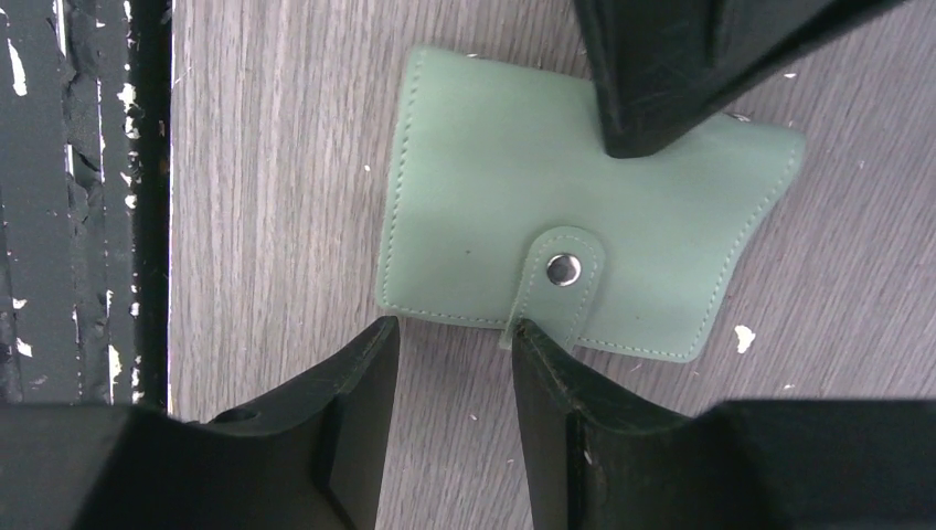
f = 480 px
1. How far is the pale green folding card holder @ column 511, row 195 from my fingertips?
approximately 46 mm
